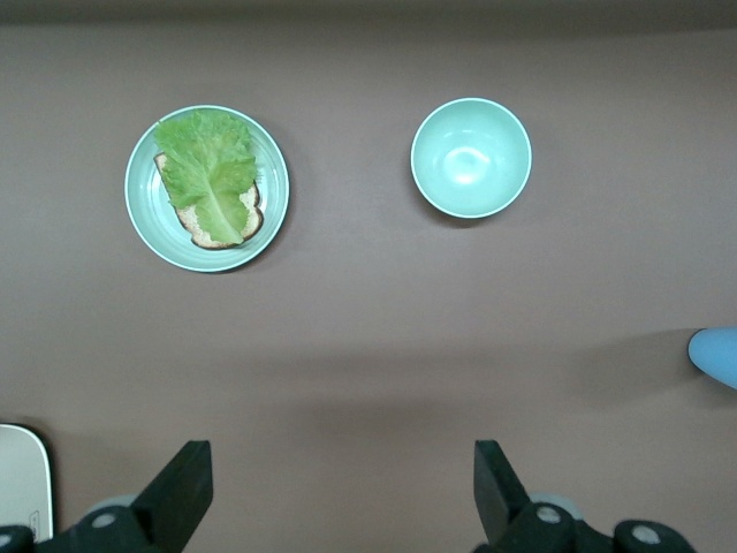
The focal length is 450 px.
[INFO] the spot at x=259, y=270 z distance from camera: 0.557 m.
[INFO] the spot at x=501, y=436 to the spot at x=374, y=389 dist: 0.170 m.
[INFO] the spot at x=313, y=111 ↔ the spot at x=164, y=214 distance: 0.224 m.
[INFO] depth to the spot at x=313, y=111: 0.548 m.
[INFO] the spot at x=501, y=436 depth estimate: 0.561 m.
